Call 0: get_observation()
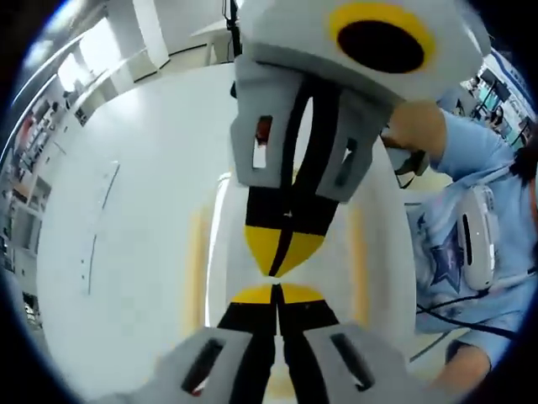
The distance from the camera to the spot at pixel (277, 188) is 88 mm.
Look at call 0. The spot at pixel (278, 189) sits 88 mm from the camera.
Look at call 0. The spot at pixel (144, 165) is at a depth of 270 mm.
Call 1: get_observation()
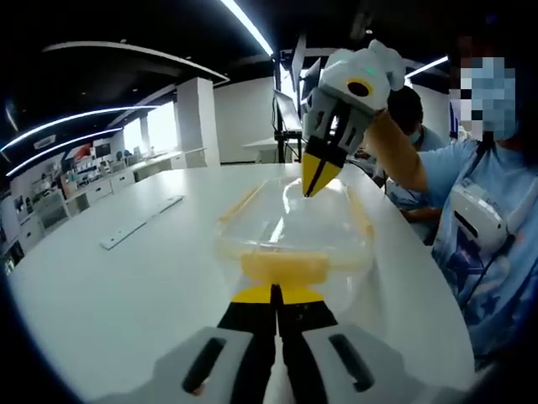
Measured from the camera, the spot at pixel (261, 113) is 4408 mm away.
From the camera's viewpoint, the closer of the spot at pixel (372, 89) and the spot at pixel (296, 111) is the spot at pixel (372, 89).
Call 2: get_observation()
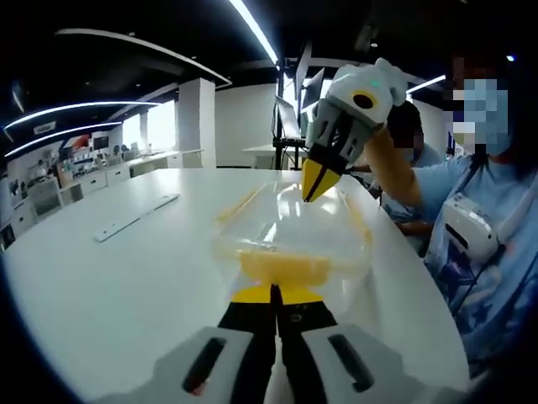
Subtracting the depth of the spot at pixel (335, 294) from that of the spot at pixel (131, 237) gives 86 mm.
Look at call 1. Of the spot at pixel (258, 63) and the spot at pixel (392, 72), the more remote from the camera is the spot at pixel (258, 63).
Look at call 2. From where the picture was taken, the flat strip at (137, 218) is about 326 mm away.
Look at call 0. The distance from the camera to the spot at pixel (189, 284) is 185 mm.
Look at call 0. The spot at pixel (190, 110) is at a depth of 338 mm.
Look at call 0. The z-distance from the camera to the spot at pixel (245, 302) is 80 mm.
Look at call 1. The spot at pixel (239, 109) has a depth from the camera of 4470 mm.
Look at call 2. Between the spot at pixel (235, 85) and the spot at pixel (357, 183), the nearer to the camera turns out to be the spot at pixel (357, 183).
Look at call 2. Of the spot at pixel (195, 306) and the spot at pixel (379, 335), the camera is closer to the spot at pixel (379, 335).
